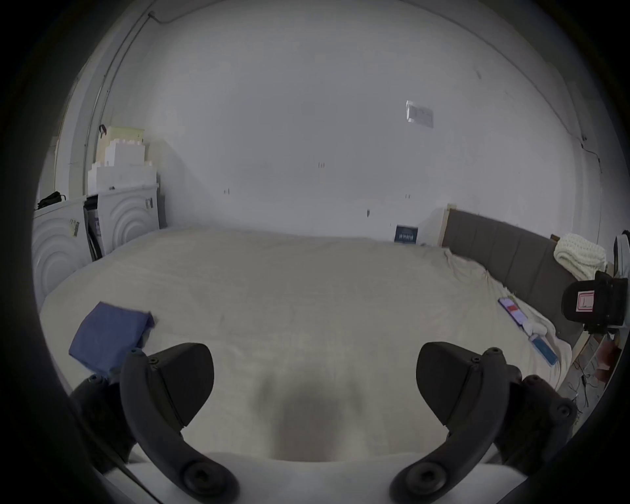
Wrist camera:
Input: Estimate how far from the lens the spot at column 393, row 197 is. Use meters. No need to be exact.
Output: 1.16 meters
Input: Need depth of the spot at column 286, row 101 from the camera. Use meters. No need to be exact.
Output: 0.96 meters
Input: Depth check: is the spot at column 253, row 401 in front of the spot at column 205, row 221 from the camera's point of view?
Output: yes
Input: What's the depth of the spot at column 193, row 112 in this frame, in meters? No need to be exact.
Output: 0.95 meters
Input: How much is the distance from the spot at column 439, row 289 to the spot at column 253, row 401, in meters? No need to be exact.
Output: 0.67 meters
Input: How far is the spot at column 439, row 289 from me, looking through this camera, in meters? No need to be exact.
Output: 0.58 meters
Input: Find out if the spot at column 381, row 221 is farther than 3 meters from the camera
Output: no
